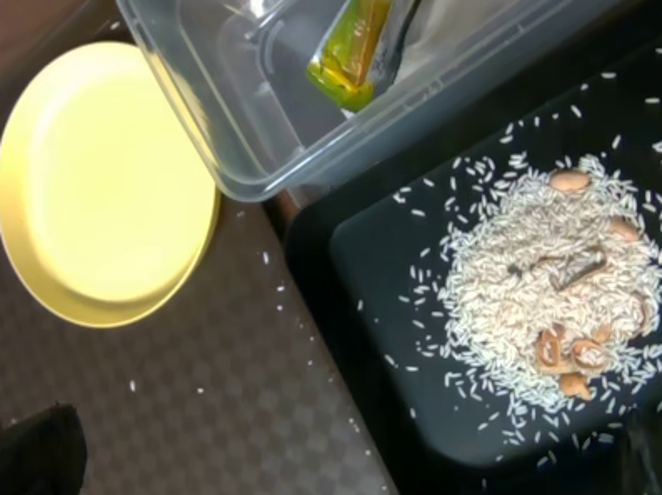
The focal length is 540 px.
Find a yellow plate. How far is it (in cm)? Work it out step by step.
Pixel: (105, 185)
Edges: (34, 83), (159, 305)
Apparent size = sqrt((159 - 34)^2 + (305 - 83)^2) = 255 px
True size: about 18.0 cm
Distance = focal length * true size / apparent size = 540 * 18.0 / 255 = 38.1 cm
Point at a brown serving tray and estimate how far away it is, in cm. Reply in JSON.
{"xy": [235, 472], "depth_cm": 34.2}
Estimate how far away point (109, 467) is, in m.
0.379
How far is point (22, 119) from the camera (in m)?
0.380
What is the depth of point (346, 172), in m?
0.281
